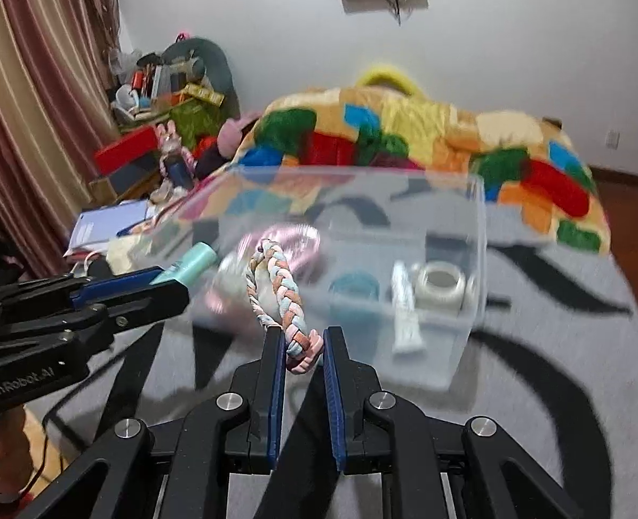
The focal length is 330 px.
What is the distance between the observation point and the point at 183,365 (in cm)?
23.7

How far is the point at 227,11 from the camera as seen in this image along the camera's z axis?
55.96 inches

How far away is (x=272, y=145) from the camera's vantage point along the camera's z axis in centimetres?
75.8

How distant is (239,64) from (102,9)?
1.07 metres

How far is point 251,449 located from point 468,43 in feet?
5.72

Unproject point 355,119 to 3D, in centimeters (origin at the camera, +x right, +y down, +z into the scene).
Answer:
(9.2, -34.4, 76.3)

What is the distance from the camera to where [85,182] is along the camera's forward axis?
1.48 m

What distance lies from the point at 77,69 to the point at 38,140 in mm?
495

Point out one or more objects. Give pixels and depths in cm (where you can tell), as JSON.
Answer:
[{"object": "white tube", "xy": [404, 308], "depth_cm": 15.9}, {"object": "bin", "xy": [477, 233], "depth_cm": 19.4}, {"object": "teal ring", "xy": [353, 286]}, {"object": "tape roll", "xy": [440, 284], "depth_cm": 23.8}, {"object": "bottle", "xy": [194, 260], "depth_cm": 16.7}]

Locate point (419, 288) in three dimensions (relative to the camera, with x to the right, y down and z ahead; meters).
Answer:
(0.074, 0.021, 0.235)

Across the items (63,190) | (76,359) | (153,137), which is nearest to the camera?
(76,359)

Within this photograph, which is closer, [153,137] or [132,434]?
[132,434]

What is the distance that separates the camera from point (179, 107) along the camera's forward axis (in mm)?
1495

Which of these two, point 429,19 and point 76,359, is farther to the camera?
point 429,19

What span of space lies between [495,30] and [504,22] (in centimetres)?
6.9

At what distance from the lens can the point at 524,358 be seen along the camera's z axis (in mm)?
190

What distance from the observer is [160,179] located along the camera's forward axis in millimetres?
1259

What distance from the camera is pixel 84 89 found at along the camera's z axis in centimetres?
133.0
